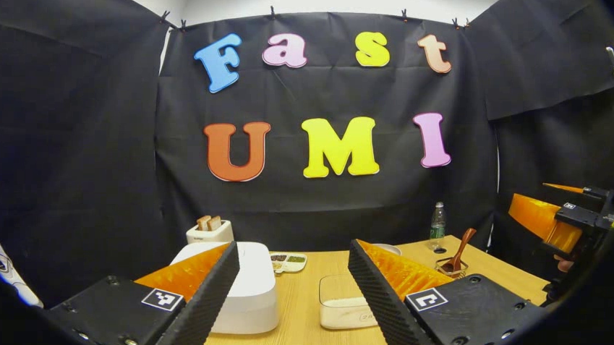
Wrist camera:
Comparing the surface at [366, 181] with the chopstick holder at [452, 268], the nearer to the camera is the chopstick holder at [452, 268].
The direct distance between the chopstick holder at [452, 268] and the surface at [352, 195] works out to 22 inches.
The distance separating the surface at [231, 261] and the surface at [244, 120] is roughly 37 inches.
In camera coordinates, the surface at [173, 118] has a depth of 38 inches.
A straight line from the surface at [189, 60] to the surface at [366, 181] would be 45 inches long.
